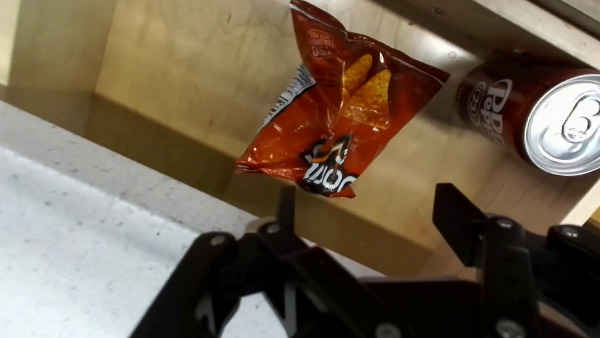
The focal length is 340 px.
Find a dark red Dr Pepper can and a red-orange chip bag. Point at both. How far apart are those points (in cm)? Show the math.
Dark red Dr Pepper can: at (497, 103), depth ≈ 20.8 cm
Red-orange chip bag: at (337, 112), depth ≈ 22.5 cm
Offset in the image plane ≈ 9.5 cm
Depth offset = 22.5 − 20.8 = 1.7 cm
Distance = √(offset in the image plane² + depth offset²) = √(9.5² + 1.7²) = 9.7 cm
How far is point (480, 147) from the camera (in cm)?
28.9
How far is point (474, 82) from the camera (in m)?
0.251
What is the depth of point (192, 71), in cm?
28.6
